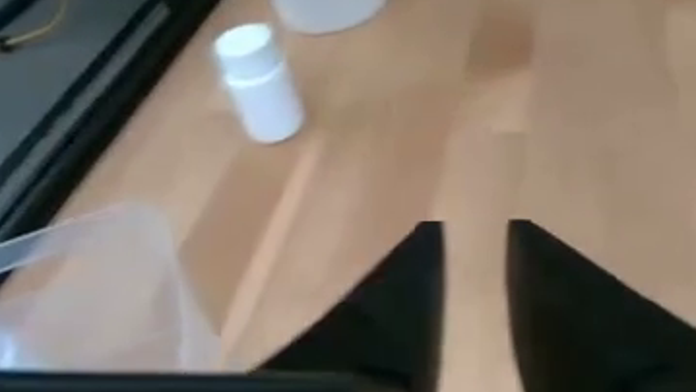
Could a parallel gripper set to 50 mm close around the white cap @ (249, 57)?
A: No
B: Yes
=> B
